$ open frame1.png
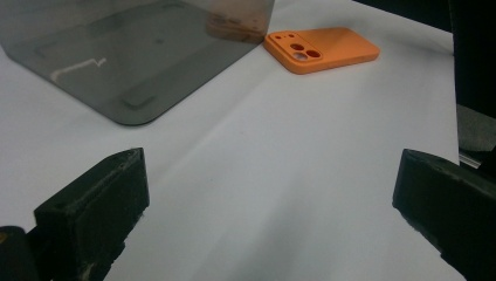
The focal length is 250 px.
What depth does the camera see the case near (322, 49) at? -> 30.6 cm
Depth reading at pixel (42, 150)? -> 16.8 cm
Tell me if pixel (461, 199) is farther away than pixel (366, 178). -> No
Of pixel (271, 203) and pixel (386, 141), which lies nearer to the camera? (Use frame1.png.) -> Pixel (271, 203)
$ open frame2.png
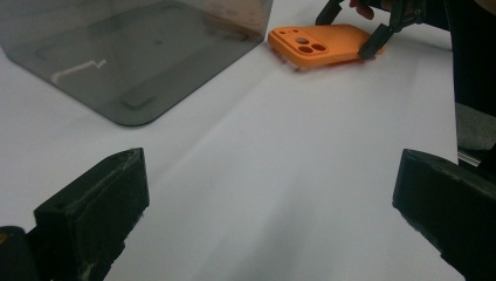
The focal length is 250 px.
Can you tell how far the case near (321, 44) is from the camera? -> 29.5 cm
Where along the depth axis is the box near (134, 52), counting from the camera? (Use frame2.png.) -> 15.4 cm
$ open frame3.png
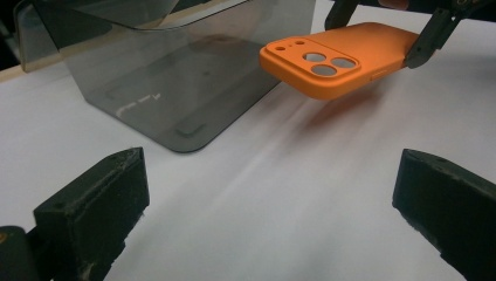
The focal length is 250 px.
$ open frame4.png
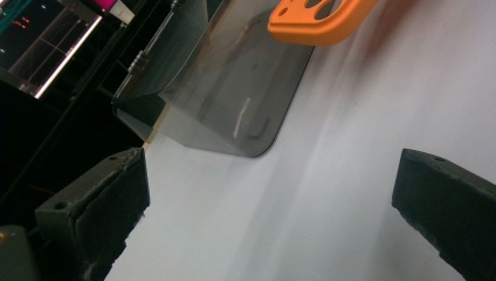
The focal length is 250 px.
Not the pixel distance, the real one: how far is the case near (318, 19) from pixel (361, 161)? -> 8.9 cm
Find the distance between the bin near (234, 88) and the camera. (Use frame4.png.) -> 18.6 cm
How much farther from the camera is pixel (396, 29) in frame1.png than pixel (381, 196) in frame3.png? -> 25.4 cm
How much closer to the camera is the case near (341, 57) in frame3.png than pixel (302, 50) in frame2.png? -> 10.4 cm
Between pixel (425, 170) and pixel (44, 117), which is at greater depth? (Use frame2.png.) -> Pixel (44, 117)
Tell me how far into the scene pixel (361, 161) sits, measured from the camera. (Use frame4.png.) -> 16.0 cm
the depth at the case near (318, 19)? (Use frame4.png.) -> 14.4 cm
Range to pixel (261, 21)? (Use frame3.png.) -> 20.7 cm
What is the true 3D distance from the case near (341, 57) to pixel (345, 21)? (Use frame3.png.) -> 8.1 cm
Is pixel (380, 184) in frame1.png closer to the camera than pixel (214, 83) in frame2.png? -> Yes
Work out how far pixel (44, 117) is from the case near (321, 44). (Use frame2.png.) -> 27.6 cm
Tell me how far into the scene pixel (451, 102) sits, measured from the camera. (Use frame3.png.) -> 26.1 cm
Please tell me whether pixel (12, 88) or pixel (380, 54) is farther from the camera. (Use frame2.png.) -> Pixel (380, 54)
